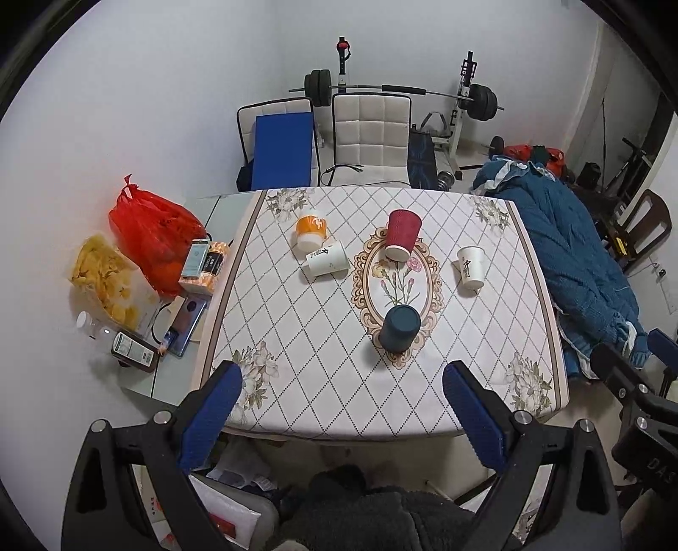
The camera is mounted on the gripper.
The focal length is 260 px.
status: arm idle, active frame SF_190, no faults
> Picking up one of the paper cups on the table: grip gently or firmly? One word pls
Gently
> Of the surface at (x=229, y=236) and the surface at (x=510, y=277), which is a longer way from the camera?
surface at (x=229, y=236)
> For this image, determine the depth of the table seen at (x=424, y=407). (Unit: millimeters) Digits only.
465
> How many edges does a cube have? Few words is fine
12 edges
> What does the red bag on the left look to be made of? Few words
Thin plastic
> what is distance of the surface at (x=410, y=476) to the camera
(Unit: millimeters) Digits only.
940
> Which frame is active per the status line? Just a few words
Frame SF_190
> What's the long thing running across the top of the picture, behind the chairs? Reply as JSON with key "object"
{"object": "barbell"}
